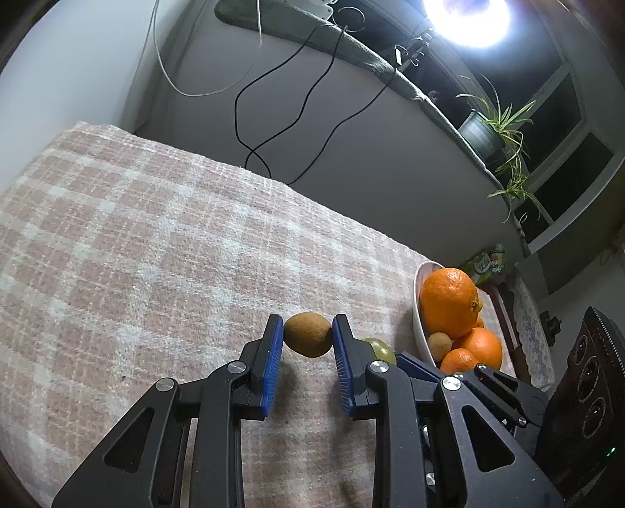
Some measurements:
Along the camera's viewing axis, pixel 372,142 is 47 centimetres out.
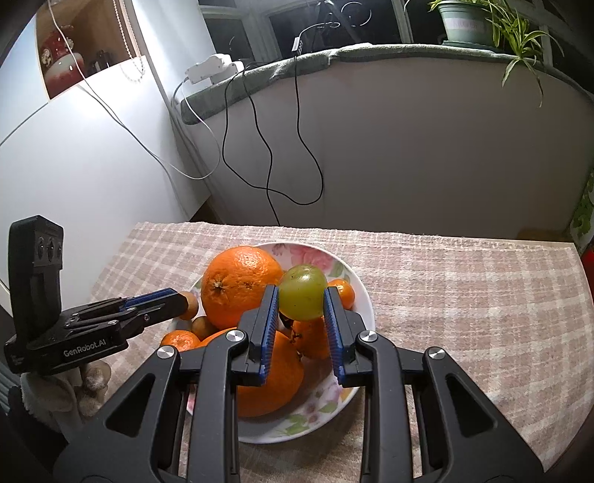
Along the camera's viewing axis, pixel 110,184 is 39 centimetres out.
